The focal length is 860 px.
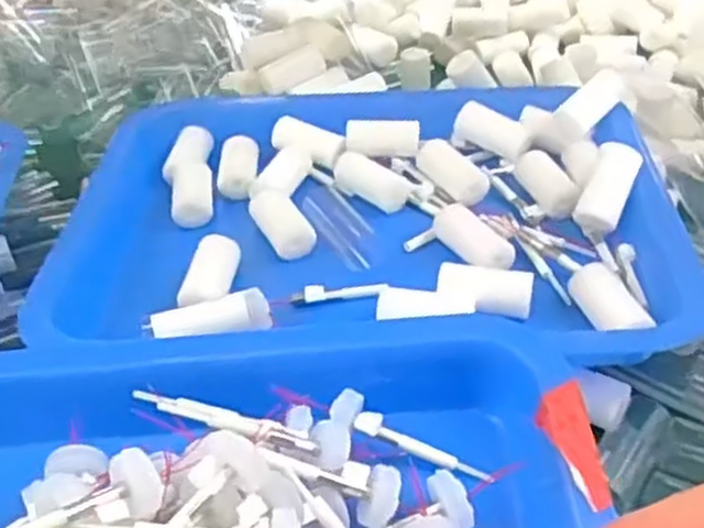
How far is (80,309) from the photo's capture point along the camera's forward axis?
372 mm

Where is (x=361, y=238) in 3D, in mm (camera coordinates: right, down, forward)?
(5, -13, 419)

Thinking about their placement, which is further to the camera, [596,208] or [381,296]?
[596,208]

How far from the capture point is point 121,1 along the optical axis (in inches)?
27.47

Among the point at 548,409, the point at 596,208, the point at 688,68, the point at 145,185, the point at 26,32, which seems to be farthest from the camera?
the point at 26,32

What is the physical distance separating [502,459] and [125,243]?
0.214 metres

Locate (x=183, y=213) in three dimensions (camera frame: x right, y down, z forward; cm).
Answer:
(-8.5, -2.5, 43.4)

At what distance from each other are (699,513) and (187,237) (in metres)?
0.311

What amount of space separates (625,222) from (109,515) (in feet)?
0.881

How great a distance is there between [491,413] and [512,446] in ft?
0.054

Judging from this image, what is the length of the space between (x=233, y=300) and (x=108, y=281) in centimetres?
6.7

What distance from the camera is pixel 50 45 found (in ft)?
2.096

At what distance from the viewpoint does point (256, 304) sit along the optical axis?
14.47 inches

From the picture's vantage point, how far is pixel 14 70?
2.059ft

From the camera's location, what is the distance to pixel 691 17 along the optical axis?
60.5 cm

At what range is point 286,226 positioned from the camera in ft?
1.360

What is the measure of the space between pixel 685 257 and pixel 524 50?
29.7 centimetres

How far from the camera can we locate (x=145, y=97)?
1.986ft

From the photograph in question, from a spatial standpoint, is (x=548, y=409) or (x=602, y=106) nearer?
(x=548, y=409)

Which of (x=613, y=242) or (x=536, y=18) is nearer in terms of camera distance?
(x=613, y=242)

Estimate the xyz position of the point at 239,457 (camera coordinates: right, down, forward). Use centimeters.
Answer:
(-3.4, 5.9, 26.1)

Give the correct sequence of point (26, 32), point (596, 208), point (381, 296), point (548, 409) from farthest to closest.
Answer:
point (26, 32)
point (596, 208)
point (381, 296)
point (548, 409)

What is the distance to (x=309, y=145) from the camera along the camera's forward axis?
1.561 ft
